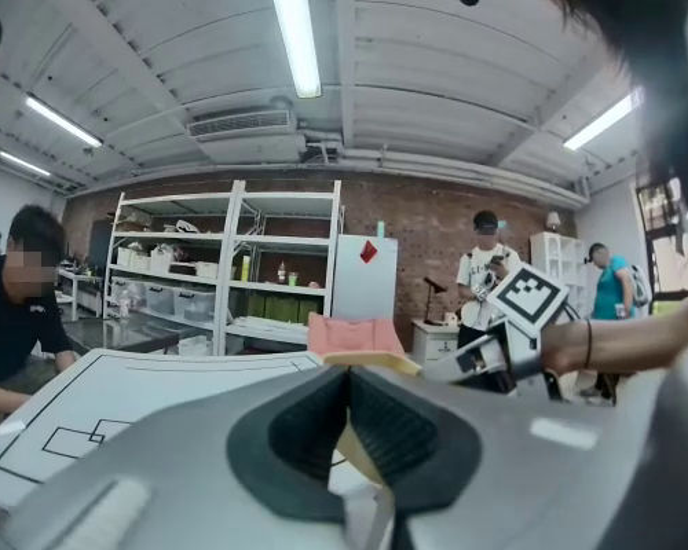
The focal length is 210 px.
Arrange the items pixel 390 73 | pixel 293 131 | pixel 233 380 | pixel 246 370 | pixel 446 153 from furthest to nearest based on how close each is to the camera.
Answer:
pixel 446 153 > pixel 293 131 > pixel 390 73 > pixel 246 370 > pixel 233 380

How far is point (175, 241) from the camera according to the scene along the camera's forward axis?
1.98 metres

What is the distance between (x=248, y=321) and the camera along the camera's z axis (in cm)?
177.3

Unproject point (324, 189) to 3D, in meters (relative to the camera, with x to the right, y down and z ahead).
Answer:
(-0.236, -1.022, 2.332)

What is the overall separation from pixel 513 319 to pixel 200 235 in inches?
84.84

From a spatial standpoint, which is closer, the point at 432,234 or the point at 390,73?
the point at 390,73

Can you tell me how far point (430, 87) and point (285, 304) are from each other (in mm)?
2351

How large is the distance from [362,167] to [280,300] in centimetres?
164.1

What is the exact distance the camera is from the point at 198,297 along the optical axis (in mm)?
1606

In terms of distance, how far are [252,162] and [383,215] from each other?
1.75m

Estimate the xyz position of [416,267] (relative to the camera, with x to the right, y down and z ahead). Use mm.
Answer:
(808, -80, 2249)

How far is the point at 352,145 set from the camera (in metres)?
2.25

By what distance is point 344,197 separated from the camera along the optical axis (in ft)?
7.60

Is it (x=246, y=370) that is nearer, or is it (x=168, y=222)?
(x=246, y=370)

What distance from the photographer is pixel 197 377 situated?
441mm

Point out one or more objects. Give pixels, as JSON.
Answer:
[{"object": "container", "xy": [373, 360]}]

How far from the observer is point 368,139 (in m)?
2.15

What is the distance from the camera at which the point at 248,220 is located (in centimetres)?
227.3
